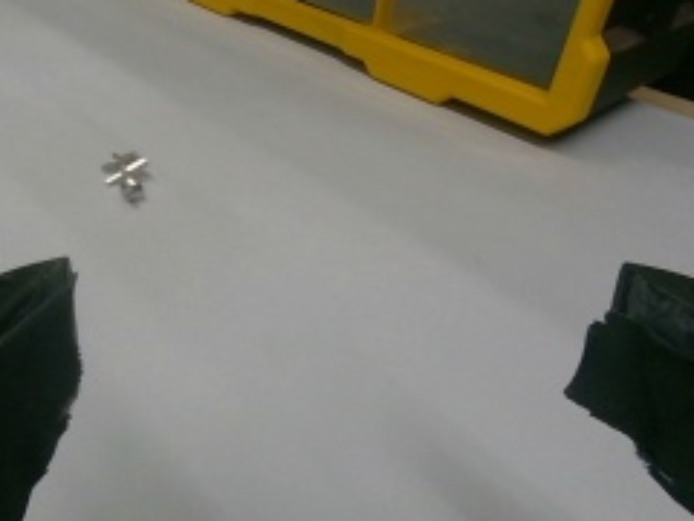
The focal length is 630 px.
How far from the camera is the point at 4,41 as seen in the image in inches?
14.71

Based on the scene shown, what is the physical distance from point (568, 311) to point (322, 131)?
6.08 inches

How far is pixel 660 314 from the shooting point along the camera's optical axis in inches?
3.16

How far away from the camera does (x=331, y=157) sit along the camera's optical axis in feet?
1.00

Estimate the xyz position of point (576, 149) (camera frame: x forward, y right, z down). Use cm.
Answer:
(35.2, 12.1, -6.0)

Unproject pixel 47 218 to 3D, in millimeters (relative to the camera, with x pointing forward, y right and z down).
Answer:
(235, -117, -16)

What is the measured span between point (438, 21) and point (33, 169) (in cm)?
23.6

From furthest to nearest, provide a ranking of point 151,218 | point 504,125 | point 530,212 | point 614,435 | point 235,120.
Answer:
point 504,125 → point 235,120 → point 530,212 → point 151,218 → point 614,435

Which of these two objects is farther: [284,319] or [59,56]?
[59,56]

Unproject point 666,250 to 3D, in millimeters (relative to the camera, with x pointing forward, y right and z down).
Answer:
(279, 132, -4)

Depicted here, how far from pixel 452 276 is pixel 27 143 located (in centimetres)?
20.1

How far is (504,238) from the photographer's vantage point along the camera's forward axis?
269 mm

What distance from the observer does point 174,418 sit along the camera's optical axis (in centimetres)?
17.0

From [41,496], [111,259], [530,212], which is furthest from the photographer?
[530,212]

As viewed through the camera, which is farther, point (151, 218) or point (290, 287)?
point (151, 218)

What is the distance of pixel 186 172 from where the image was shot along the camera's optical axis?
277mm

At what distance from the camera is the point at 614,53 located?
1.063 feet

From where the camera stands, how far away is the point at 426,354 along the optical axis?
0.676ft

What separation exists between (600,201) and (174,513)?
0.24 meters

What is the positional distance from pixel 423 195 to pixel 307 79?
0.14m

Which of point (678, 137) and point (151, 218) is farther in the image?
point (678, 137)

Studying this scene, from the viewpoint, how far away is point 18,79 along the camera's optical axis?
0.33m

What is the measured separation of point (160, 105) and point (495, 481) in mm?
252
